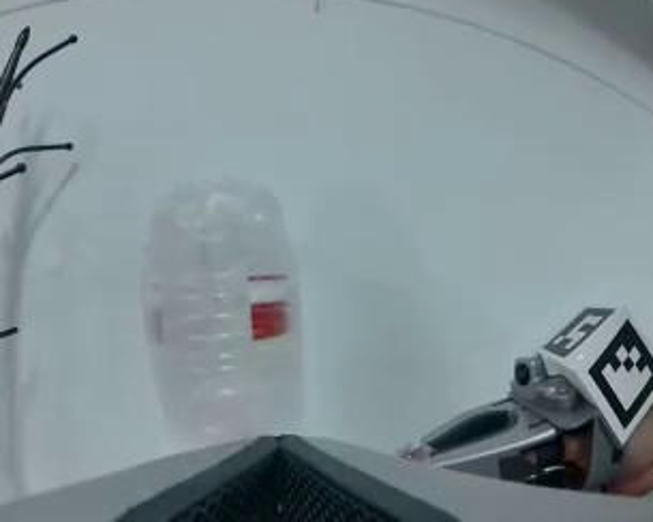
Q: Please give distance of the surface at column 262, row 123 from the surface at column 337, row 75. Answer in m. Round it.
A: 0.27
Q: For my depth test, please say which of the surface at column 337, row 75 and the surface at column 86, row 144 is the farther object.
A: surface at column 337, row 75
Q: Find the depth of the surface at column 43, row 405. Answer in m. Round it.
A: 0.59
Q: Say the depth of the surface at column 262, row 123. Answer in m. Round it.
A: 0.81
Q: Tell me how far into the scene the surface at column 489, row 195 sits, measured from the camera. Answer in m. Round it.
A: 0.93
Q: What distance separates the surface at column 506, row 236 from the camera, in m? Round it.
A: 0.92
